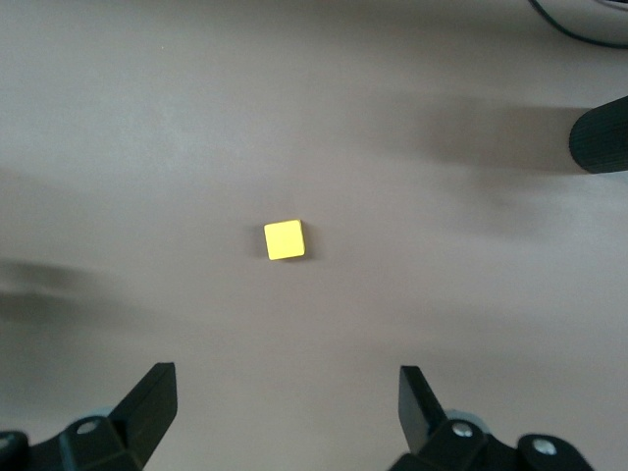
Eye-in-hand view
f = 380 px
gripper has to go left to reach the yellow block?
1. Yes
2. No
1

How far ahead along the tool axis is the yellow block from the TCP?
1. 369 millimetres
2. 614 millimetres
1

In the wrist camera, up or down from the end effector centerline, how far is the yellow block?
19 millimetres up.

